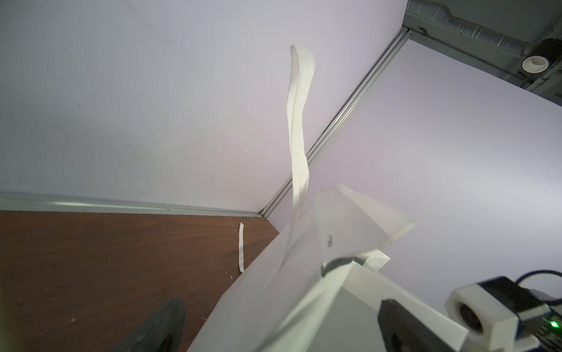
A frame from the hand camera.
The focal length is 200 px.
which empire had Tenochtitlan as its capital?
the Aztec Empire
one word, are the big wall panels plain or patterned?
plain
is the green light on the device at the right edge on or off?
on
Kindly provide the distance between the surface at column 476, row 330 and the white tape strip at column 241, row 247. No need to be exact.
That's roughly 46 cm.
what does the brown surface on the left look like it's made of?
It looks like wood or a wood-effect laminate.
Compare the depth of the white tape strip at column 241, row 247 and the surface at column 429, row 90. Which is farther?
Farther: the surface at column 429, row 90
